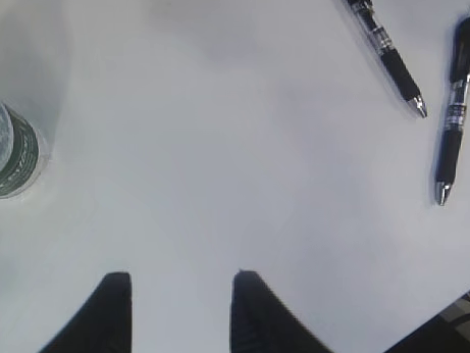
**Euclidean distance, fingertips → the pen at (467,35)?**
Approximately 35 cm.

